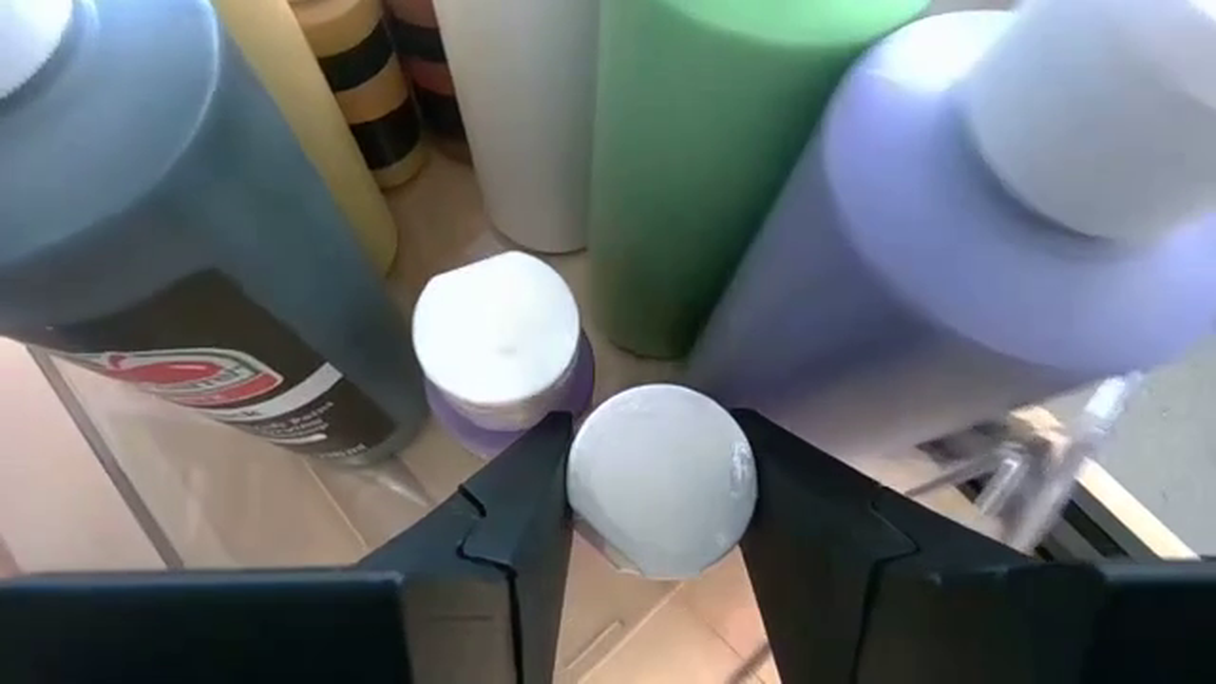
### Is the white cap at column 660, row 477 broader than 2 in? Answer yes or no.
No.

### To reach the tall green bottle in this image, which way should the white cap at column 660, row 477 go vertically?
Up.

